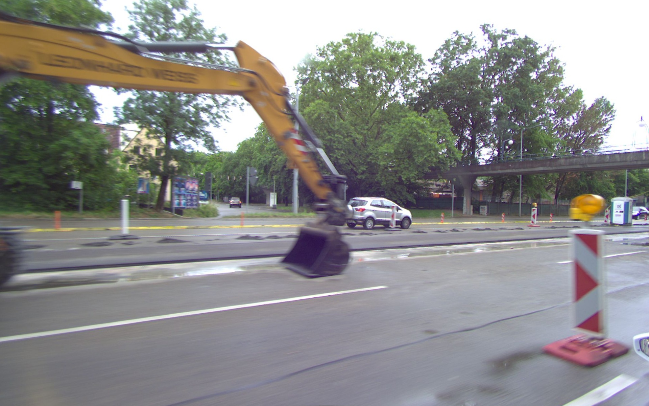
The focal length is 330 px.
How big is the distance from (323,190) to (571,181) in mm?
58014

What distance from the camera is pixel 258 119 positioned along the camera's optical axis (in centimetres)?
655

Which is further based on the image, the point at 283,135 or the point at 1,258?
the point at 283,135

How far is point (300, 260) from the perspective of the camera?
7558mm

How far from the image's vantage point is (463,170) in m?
40.0

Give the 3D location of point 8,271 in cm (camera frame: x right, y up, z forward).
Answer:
(-489, -97, 511)

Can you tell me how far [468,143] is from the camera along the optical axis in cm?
4977

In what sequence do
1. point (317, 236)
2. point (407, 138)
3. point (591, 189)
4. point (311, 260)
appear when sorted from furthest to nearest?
1. point (591, 189)
2. point (407, 138)
3. point (311, 260)
4. point (317, 236)

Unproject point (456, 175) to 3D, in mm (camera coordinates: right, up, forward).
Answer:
(17431, 3951, 44919)

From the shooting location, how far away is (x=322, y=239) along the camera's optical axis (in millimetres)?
7277

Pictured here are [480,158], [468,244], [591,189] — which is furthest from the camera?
[591,189]

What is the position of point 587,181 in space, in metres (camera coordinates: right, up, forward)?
(39.50, 3.44, 50.43)

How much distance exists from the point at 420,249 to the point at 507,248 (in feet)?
9.48

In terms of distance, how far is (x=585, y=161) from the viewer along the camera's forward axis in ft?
96.3

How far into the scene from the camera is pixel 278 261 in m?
7.00

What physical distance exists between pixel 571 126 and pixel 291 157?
5427 cm

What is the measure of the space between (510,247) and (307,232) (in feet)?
25.0

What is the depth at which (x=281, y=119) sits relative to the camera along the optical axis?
661 cm

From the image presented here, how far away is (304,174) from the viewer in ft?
23.0

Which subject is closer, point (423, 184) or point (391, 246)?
point (391, 246)

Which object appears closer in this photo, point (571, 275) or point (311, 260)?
point (571, 275)

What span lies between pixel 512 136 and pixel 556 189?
17454 millimetres

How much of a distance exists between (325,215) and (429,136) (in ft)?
91.0
